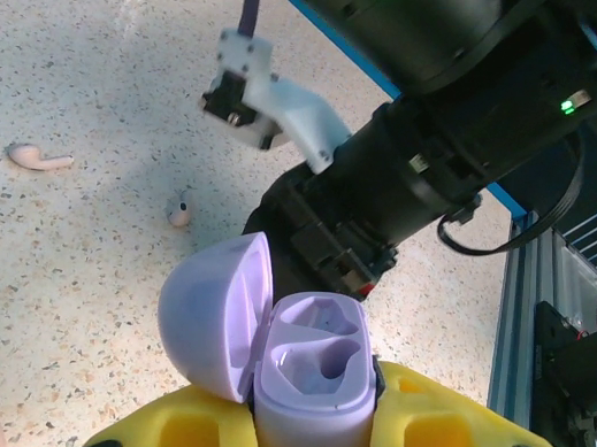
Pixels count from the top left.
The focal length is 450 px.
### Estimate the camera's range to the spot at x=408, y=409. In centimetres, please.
7 centimetres.

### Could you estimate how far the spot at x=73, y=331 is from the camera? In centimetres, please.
22 centimetres.

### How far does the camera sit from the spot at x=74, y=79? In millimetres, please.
320 millimetres.

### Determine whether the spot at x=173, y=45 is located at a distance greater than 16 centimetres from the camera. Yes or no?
Yes.

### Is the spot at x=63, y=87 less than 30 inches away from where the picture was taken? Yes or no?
Yes.

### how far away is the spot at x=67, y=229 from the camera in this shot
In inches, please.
10 inches.

